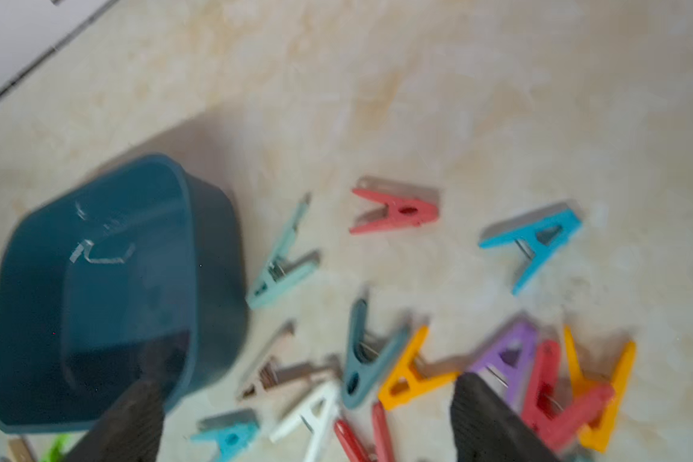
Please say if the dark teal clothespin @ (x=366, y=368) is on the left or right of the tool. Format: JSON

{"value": "right"}

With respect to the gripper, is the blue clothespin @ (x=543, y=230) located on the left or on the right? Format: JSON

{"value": "right"}

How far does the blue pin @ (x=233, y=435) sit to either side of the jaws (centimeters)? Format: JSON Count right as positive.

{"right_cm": -5.4}

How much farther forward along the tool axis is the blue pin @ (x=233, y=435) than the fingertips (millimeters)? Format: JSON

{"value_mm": 115}

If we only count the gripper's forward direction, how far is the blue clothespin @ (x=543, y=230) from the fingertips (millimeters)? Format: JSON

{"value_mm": 125}

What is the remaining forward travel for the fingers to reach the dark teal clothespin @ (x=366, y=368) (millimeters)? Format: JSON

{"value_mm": 111}

